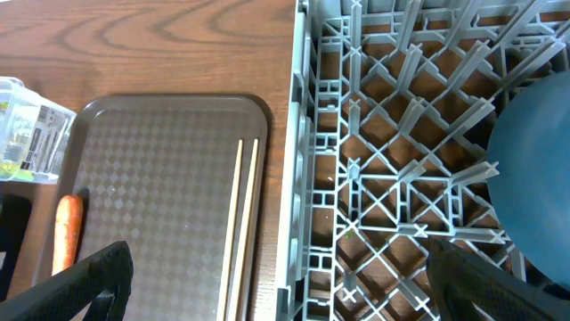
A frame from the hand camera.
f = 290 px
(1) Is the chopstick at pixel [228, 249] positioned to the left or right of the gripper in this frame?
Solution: Left
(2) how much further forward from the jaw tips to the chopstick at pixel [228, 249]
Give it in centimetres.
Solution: Roughly 19.6 cm
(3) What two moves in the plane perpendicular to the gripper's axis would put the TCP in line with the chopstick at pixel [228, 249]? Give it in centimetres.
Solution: 6.5 cm to the left, then 16.9 cm down
